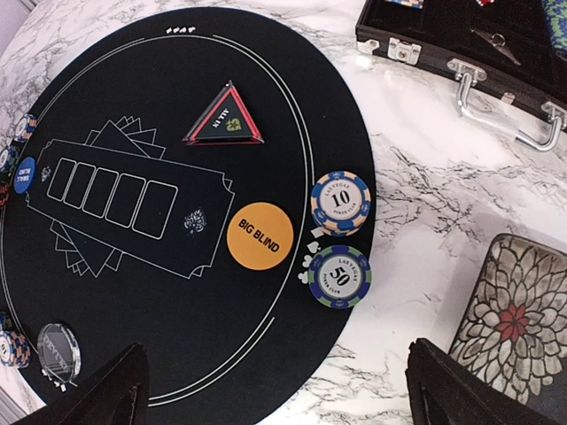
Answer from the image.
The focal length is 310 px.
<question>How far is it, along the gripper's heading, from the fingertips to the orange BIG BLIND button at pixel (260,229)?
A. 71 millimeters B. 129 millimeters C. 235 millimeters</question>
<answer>B</answer>
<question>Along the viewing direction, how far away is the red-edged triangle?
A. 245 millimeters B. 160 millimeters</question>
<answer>A</answer>
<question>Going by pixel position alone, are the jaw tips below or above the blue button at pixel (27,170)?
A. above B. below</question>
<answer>B</answer>
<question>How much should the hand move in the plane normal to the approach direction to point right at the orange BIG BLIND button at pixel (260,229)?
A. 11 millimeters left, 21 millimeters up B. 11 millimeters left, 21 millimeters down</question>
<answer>B</answer>
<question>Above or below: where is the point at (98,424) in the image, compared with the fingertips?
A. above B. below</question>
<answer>B</answer>
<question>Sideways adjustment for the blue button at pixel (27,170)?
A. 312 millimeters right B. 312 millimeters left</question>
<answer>B</answer>
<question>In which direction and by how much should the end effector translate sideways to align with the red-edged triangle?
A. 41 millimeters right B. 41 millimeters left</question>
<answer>B</answer>
